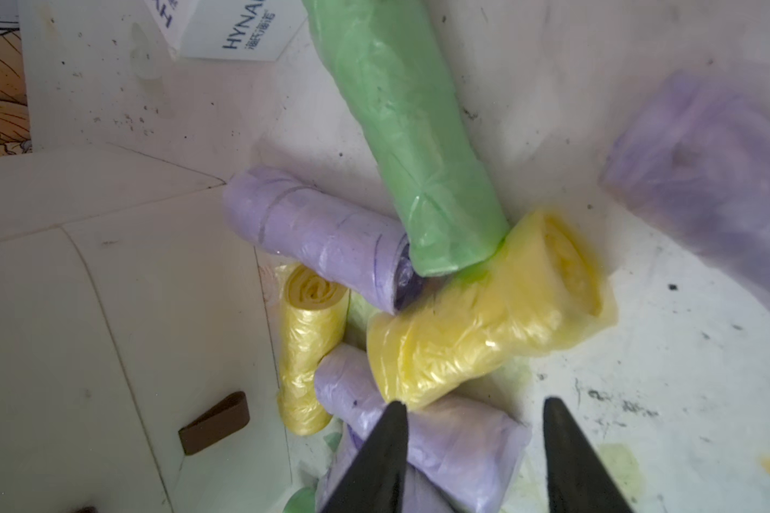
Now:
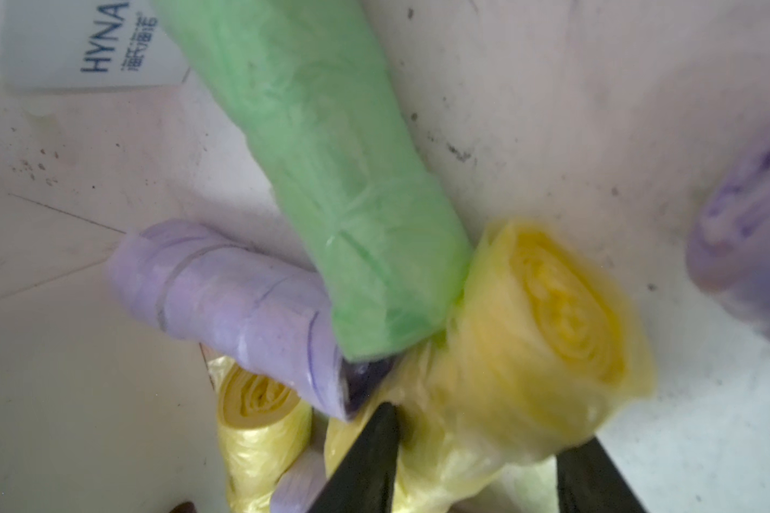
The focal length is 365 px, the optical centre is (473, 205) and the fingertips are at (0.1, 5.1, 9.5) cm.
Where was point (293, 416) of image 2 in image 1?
[336, 308]
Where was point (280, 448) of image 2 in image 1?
[326, 332]
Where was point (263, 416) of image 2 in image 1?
[315, 305]
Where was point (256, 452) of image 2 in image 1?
[309, 330]
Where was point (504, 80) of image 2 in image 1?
[501, 65]
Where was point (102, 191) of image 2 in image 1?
[191, 140]
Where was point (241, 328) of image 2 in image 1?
[325, 242]
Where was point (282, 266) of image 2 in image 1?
[349, 204]
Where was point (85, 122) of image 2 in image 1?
[187, 85]
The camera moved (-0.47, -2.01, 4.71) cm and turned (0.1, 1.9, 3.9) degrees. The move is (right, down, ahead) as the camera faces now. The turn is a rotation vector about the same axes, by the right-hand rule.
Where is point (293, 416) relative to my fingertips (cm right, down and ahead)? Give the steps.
Same point in image 1: (336, 308)
Lens distortion: small
With the camera's turn undone = (336, 308) rotated by (-0.1, -1.9, -3.9) degrees = (329, 320)
Parallax in y = 320 − 416 = -96 px
Pixels from centre = 320 − 205 = 115 px
Depth = (focal length × move down − pixels from centre × move ahead) / parallax = (365 × (-2.01) − 115 × 4.71) / (-96) = (-733.65 − 541.65) / (-96) = -1275.3 / (-96) = 13.3 cm
Right of the camera ≈ -6.6 cm
Down from the camera ≈ 7.2 cm
Offset = (right, down, depth) − fingertips = (-6.6, 7.2, 13.3) − (0.1, 5.1, 9.5) = (-6.7, 2.1, 3.8) cm
Between the fingers? no
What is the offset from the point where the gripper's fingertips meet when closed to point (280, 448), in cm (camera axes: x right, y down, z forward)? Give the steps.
Same point in image 1: (326, 332)
Lens distortion: small
With the camera's turn undone = (326, 332) rotated by (-0.1, -1.9, -3.9) degrees = (321, 345)
Parallax in y = 345 − 448 = -103 px
Pixels from centre = 345 − 205 = 140 px
Depth = (focal length × move down − pixels from centre × move ahead) / parallax = (365 × (-2.01) − 140 × 4.71) / (-103) = (-733.65 − 659.4) / (-103) = -1393.05 / (-103) = 13.5 cm
Right of the camera ≈ -7.2 cm
Down from the camera ≈ 8.4 cm
Offset = (right, down, depth) − fingertips = (-7.2, 8.4, 13.5) − (0.1, 5.1, 9.5) = (-7.3, 3.3, 4.0) cm
Between the fingers? no
